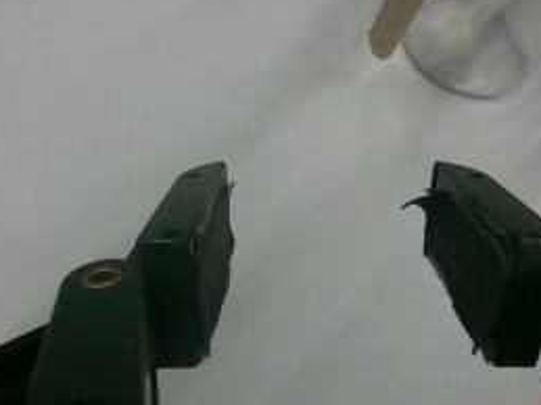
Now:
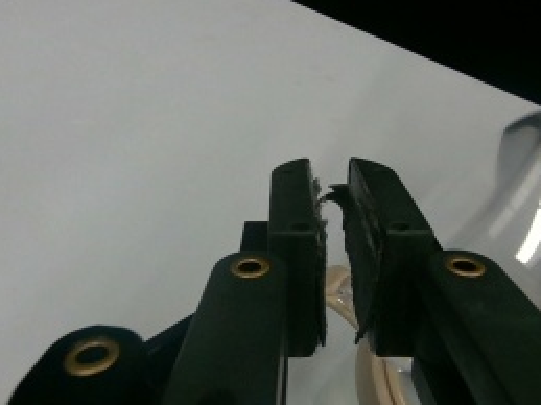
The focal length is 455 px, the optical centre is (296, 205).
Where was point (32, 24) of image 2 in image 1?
out of view
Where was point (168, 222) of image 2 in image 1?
out of view
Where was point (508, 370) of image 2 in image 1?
on the gripper
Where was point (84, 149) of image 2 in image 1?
out of view
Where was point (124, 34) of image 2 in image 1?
out of view
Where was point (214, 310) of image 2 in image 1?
on the gripper
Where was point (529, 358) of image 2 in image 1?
on the gripper
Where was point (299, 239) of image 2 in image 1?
on the gripper
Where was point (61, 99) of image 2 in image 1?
out of view
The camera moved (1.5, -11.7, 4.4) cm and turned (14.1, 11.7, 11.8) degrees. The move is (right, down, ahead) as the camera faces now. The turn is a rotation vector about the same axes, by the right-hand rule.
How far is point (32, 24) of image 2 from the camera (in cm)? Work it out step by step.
Same point in image 1: out of view, so can't triangulate
Depth by eye ≈ 36.8 cm
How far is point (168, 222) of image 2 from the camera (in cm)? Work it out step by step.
Same point in image 1: out of view, so can't triangulate
Depth by eye ≈ 27.5 cm
